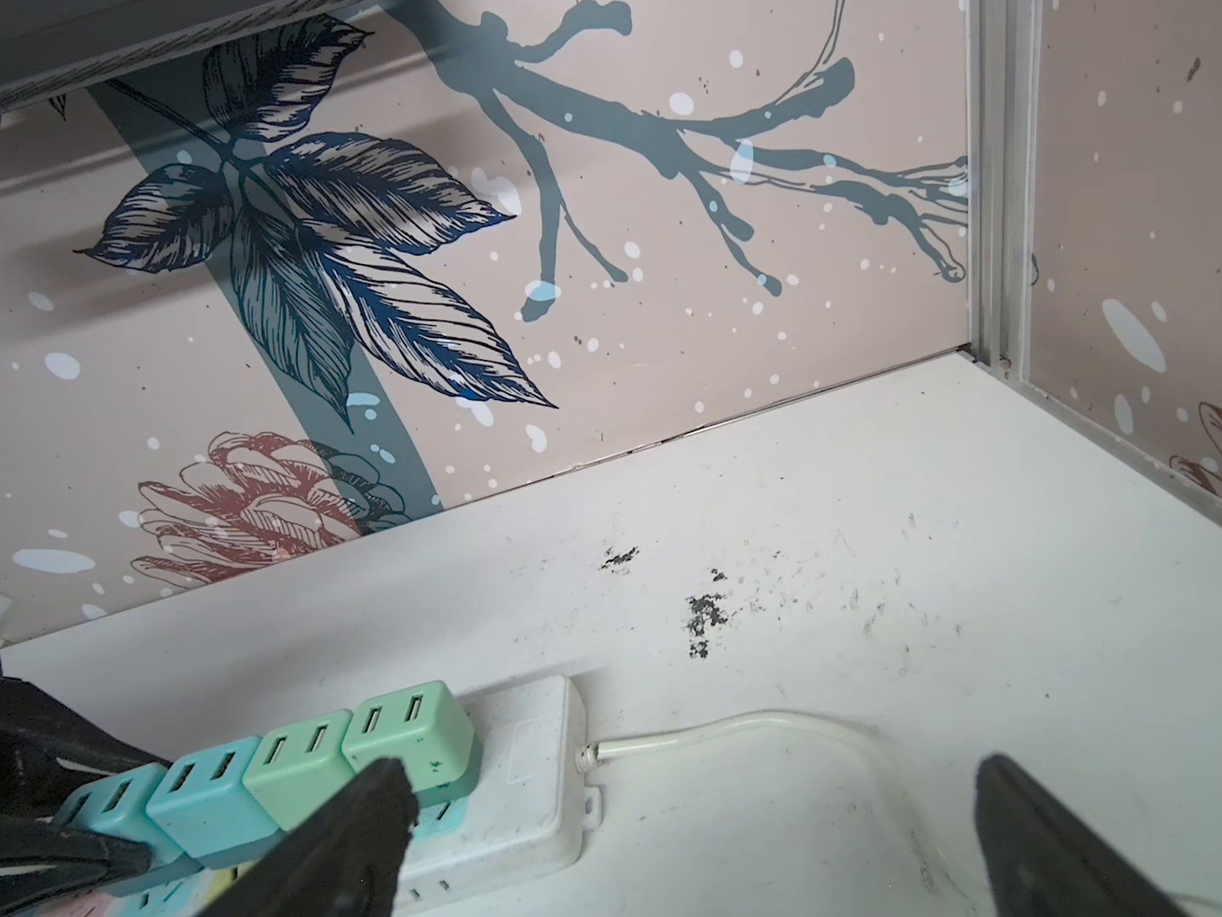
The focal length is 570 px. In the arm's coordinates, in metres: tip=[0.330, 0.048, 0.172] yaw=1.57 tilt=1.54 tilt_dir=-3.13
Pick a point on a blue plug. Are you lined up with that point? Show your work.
Blue plug: pixel (98, 803)
Spot straight below the gripper: below the image
Offset right in the image ≈ -0.275 m
Offset up in the image ≈ 0.089 m
Image right, in the arm's axes = (cos(yaw), sin(yaw)) = (cos(1.57), sin(1.57)) = (0.001, 1.000)
Image up, in the arm's axes = (-sin(yaw), cos(yaw)) = (-1.000, 0.001)
Move = offset right * image right + offset up * image up = -0.275 * (0.001, 1.000) + 0.089 * (-1.000, 0.001) = (-0.089, -0.275) m
New position = tip + move = (0.330, 0.048) + (-0.089, -0.275) = (0.241, -0.227) m
Length of the move = sqrt((-0.089)^2 + (-0.275)^2) = 0.289 m
Lined up (within 0.02 m)? 0.289 >= 0.02, so no
